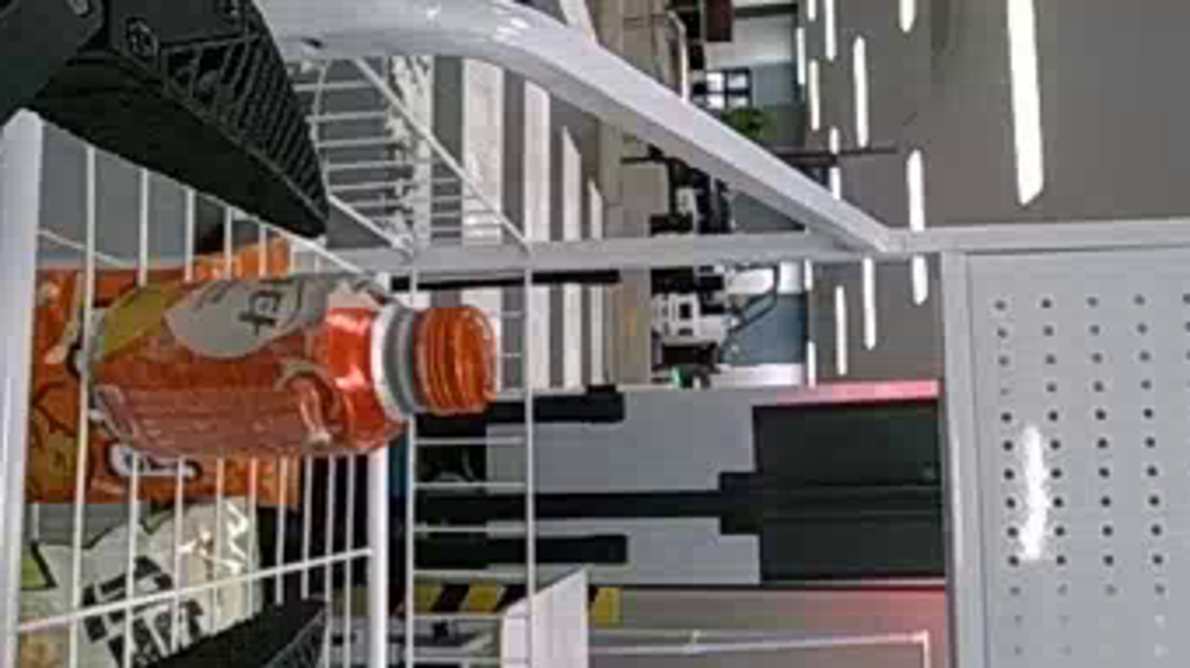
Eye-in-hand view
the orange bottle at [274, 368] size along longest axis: 136 millimeters
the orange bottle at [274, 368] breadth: 59 millimeters
